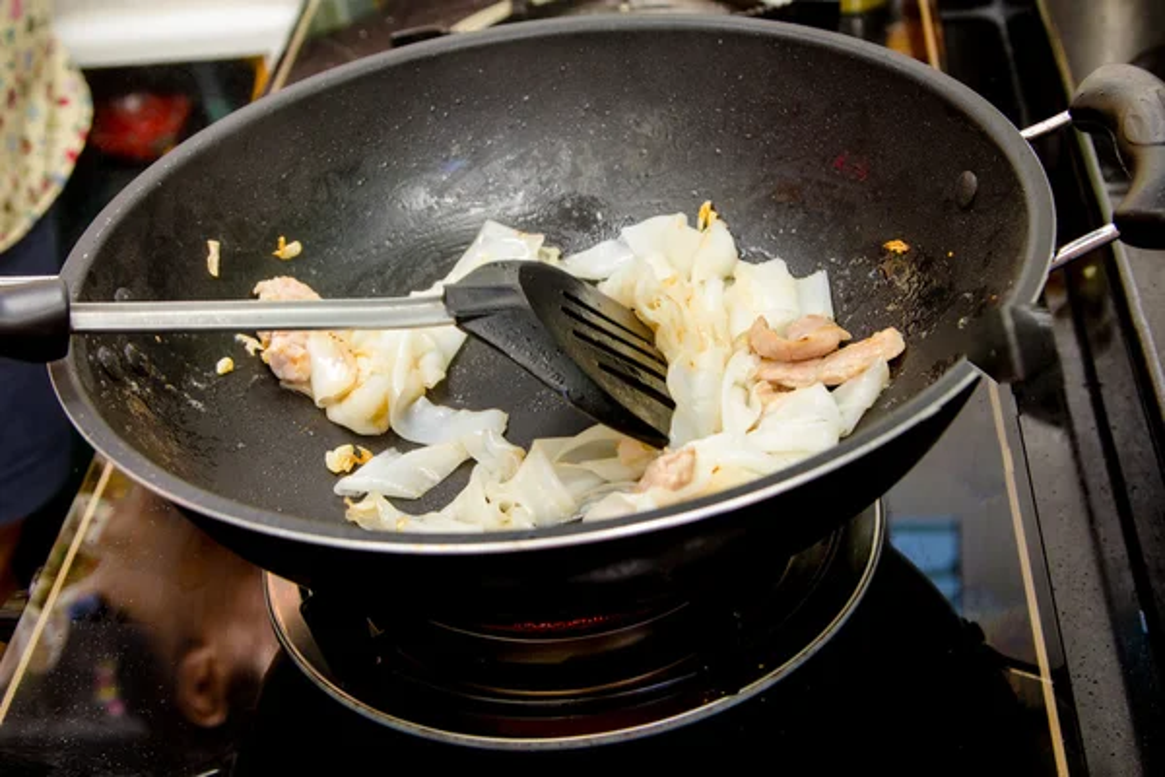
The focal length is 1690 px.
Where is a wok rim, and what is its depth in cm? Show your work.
Position in the image: (608, 527)
Opposite edges: (65, 403), (1051, 201)
Apparent size = √((1051 − 65)² + (403 − 201)²) = 1006 px
True size ≈ 29.4 cm
Distance from the camera = focal length × true size ÷ apparent size = 1690 × 29.4 ÷ 1006 = 49.4 cm
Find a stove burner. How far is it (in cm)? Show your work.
Position in the image: (581, 657)
Opposite edges: (319, 686), (843, 622)
Apparent size = √((843 − 319)² + (686 − 622)²) = 528 px
True size ≈ 17.6 cm
Distance from the camera = focal length × true size ÷ apparent size = 1690 × 17.6 ÷ 528 = 56.3 cm
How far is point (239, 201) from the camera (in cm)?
67.6
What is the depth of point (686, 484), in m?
0.552
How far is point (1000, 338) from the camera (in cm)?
47.8
